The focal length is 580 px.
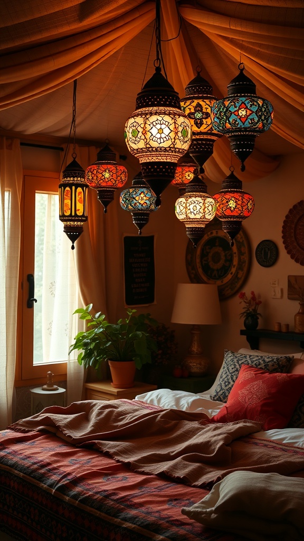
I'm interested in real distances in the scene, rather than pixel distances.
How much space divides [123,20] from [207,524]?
7.24 feet

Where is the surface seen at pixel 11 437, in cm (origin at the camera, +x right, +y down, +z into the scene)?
(-77, 92, 320)

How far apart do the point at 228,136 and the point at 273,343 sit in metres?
2.93

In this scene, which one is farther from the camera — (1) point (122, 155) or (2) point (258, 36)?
(1) point (122, 155)

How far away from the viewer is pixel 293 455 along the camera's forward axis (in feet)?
9.43

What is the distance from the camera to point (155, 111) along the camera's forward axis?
211cm

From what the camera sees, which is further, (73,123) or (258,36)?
(73,123)

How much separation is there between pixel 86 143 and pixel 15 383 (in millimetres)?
2165

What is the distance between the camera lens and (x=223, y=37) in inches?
111

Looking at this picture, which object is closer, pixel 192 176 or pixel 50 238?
pixel 192 176

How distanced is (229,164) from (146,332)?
1784mm

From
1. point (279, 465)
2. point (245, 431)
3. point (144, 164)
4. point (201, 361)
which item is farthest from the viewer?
point (201, 361)

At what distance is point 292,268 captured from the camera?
16.0 ft

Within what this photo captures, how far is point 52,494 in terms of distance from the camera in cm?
254

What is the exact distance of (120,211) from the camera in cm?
544

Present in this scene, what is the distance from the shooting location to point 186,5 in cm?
276

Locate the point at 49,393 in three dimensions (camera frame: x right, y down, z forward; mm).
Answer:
(-786, 940, 4430)

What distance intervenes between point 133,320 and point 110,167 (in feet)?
6.59

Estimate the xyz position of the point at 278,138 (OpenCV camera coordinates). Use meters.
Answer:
(0.96, -1.00, 4.38)

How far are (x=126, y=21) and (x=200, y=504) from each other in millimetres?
2144

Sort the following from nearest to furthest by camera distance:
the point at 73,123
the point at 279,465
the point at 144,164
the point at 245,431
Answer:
1. the point at 144,164
2. the point at 279,465
3. the point at 245,431
4. the point at 73,123

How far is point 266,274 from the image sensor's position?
201 inches

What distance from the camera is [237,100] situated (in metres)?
2.31
